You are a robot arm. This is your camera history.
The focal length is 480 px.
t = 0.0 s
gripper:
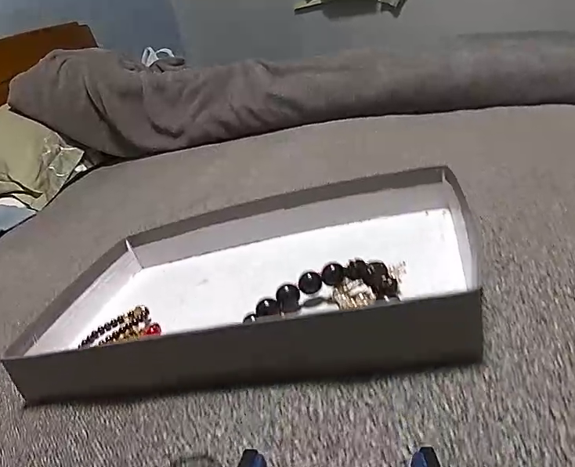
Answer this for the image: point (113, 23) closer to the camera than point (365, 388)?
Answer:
no
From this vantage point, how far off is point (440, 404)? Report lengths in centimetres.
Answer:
The distance from the camera to point (440, 404) is 17.8 centimetres.
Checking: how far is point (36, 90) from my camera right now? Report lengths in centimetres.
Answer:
Along the camera's viewing axis, point (36, 90) is 113.1 centimetres out.
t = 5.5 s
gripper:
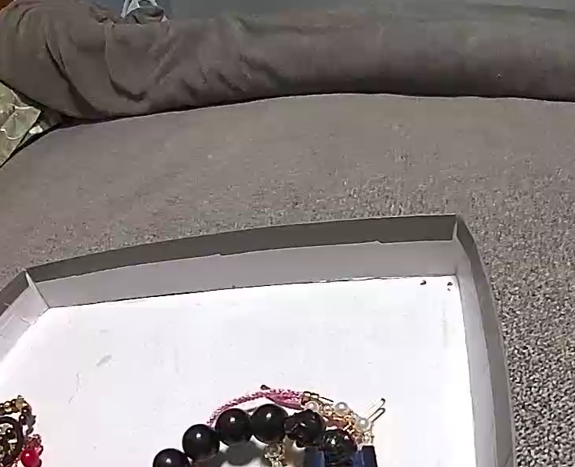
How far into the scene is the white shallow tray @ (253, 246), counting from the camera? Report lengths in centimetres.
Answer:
The picture puts the white shallow tray @ (253, 246) at a depth of 26.5 centimetres.
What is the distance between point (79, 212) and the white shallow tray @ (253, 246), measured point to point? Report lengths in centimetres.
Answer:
As the crow flies, point (79, 212) to the white shallow tray @ (253, 246) is 31.5 centimetres.
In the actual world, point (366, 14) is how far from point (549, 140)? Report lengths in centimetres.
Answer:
A string stretched from point (366, 14) to point (549, 140) would measure 46.2 centimetres.
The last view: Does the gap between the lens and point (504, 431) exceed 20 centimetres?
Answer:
no
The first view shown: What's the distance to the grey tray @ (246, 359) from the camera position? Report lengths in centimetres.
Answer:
The picture puts the grey tray @ (246, 359) at a depth of 21.8 centimetres.
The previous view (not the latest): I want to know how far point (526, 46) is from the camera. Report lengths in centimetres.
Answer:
The camera sees point (526, 46) at a depth of 72.0 centimetres.
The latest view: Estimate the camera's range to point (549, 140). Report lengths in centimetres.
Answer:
Relative to the camera, point (549, 140) sits at a depth of 42.7 centimetres.
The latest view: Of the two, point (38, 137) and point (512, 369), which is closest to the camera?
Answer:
Of point (38, 137) and point (512, 369), the shallower in depth is point (512, 369).
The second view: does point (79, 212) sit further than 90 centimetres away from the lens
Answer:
no
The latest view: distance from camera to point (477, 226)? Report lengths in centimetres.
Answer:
The depth of point (477, 226) is 30.0 centimetres.
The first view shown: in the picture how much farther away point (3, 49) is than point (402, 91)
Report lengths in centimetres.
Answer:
With point (402, 91) set to zero depth, point (3, 49) sits at 60.3 centimetres.
